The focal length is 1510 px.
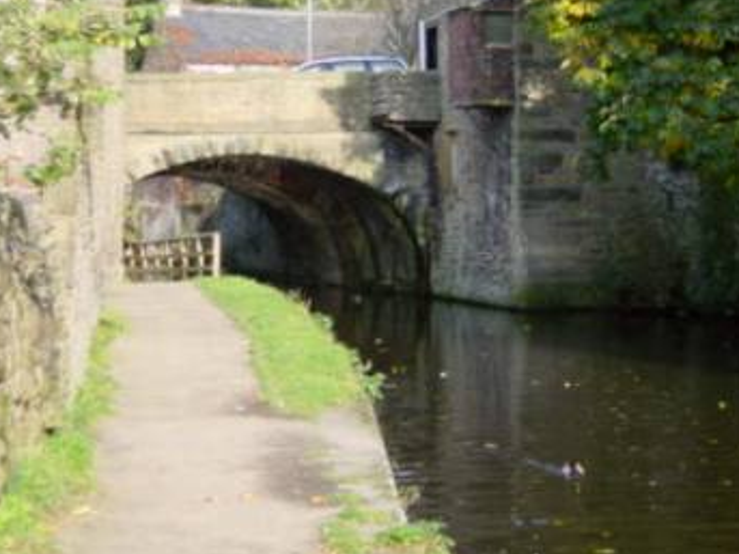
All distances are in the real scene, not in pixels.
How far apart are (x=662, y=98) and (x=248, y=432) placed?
8780 mm

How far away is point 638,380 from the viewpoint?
14.6m

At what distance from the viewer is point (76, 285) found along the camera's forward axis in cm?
1035

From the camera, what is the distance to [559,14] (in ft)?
62.6

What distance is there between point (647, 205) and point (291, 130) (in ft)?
19.8

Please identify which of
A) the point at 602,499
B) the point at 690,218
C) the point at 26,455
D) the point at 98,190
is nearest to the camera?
the point at 26,455

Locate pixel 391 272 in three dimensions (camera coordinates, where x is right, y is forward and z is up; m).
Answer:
(0.42, 29.52, 0.09)

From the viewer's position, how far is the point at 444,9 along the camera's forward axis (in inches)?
1033

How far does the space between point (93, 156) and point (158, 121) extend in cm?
1125

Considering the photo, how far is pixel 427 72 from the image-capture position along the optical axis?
25.2 m

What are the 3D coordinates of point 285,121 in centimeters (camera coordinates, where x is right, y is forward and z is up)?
(-139, 2493, 257)

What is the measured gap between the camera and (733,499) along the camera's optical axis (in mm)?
9214

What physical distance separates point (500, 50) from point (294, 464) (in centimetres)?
1520

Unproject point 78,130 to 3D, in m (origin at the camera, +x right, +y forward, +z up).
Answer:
(-2.06, 10.71, 1.04)

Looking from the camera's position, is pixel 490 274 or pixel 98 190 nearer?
pixel 98 190

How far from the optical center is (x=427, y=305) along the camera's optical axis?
26043 millimetres

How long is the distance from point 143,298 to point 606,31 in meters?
6.51

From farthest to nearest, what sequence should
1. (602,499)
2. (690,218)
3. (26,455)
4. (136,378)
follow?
(690,218) > (136,378) > (602,499) > (26,455)

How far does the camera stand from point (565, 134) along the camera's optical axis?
75.2ft

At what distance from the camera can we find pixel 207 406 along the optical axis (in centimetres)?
1021

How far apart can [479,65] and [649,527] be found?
48.7ft

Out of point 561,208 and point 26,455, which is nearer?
point 26,455

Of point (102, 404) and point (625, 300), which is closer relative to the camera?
point (102, 404)
